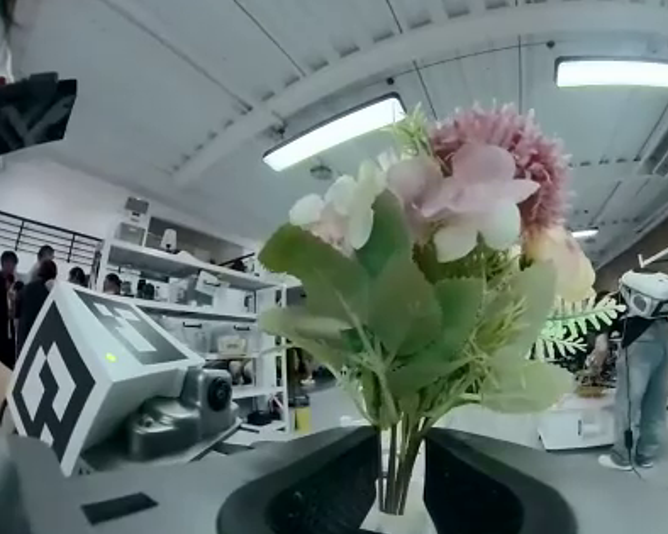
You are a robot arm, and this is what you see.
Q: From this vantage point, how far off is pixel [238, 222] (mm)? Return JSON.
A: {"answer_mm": 3900}
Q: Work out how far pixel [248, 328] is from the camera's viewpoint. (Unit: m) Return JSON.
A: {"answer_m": 2.533}
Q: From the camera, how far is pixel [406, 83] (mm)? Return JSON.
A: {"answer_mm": 1671}
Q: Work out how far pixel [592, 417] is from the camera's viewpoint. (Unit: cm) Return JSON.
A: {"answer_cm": 109.7}
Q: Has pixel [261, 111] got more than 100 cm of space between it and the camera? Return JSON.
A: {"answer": true}
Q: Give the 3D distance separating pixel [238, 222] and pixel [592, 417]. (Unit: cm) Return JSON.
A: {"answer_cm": 470.9}
